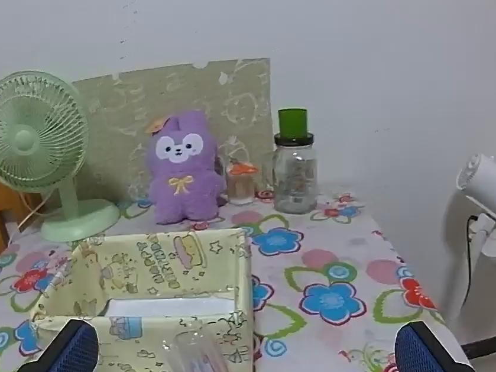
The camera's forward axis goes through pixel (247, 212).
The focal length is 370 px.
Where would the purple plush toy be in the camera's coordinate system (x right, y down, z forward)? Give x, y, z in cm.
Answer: (-10.3, -5.9, 64.8)
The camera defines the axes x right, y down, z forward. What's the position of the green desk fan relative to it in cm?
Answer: (-34.1, -13.5, 50.5)
